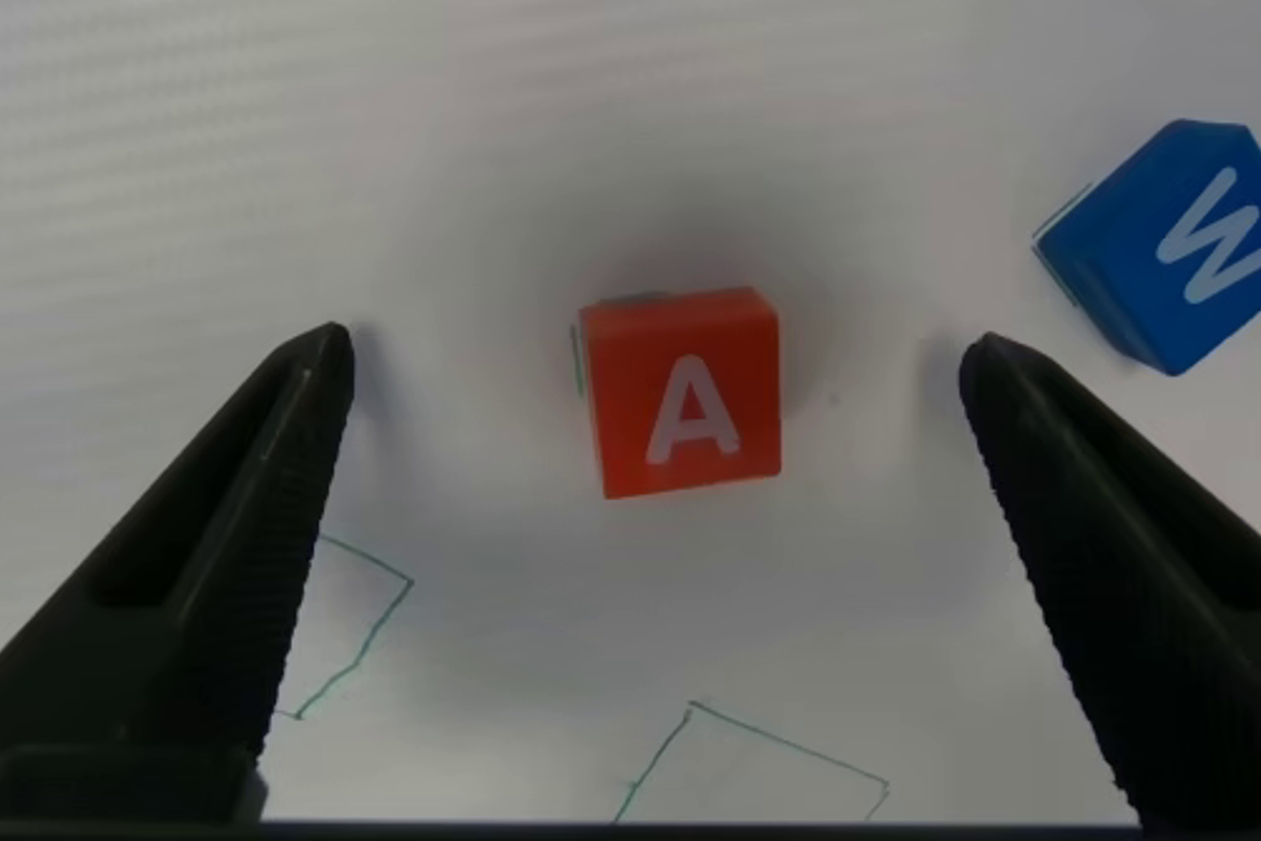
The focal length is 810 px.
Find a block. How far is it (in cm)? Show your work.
Position in the image: (676, 390)
Endpoints: (591, 403), (778, 378)
Span in the image = sqrt((778 - 591)^2 + (403 - 378)^2) = 189 px
Actual span ≈ 2.9 cm
Distance from the camera = focal length * actual span / span in the image = 810 * 2.9 / 189 = 12.4 cm
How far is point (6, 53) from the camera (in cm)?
11.3
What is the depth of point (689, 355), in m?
0.124
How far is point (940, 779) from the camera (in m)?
0.187
